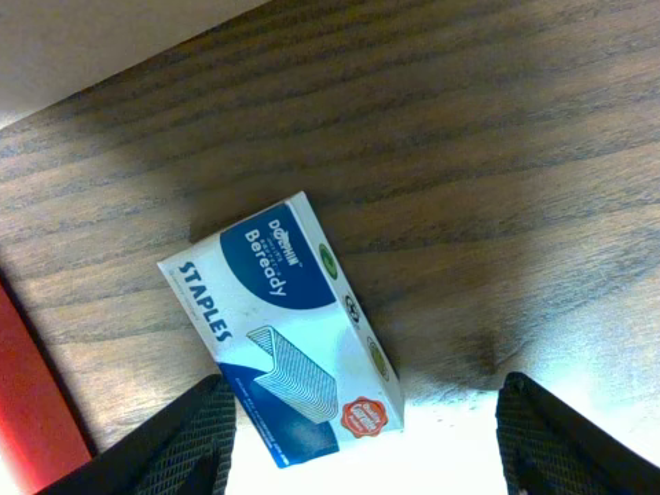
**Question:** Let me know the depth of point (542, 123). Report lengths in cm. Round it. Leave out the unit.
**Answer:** 9

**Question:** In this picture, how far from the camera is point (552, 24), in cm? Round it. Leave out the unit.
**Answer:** 8

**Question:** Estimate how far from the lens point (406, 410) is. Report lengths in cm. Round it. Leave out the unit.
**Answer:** 10

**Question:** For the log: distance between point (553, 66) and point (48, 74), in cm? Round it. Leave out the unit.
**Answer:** 10

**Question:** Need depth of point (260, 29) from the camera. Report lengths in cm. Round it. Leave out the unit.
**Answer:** 9

